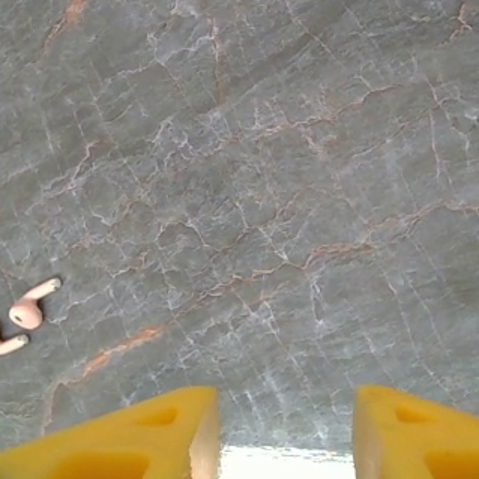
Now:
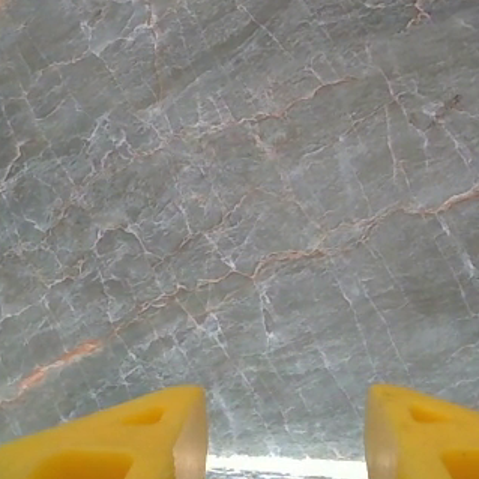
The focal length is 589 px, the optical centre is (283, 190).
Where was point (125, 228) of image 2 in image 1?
[185, 223]
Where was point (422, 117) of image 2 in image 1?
[464, 121]
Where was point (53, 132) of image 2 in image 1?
[119, 135]
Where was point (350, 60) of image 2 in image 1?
[397, 69]
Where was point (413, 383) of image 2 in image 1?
[454, 368]
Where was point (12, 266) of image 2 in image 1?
[80, 257]
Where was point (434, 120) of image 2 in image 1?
[475, 124]
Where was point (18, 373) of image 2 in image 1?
[83, 356]
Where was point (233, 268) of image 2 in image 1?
[286, 259]
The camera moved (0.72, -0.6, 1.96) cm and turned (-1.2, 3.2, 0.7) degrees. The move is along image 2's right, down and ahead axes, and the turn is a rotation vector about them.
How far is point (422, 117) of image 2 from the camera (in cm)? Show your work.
Same point in image 1: (464, 121)
Lens distortion: small
Without the rotation = (464, 121) rotated by (1.2, -3.2, -0.7) degrees = (428, 108)
Disparity in y = 108 - 117 = -9 px, too small to triangulate
Depth by eye ≈ 20.4 cm
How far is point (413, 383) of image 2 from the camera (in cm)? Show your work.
Same point in image 1: (454, 368)
Lens distortion: small
Without the rotation = (454, 368) rotated by (1.2, -3.2, -0.7) degrees = (420, 350)
Disparity in y = 350 - 383 = -33 px
Pixels from centre = 350 - 190 = 160 px
Depth = (focal length × move down - pixels from centre × move ahead) / disparity = (589 × (-0.6) - 160 × 1.96) / (-33) = (-353.4 - 313.6) / (-33) = -667 / (-33) = 20.2 cm
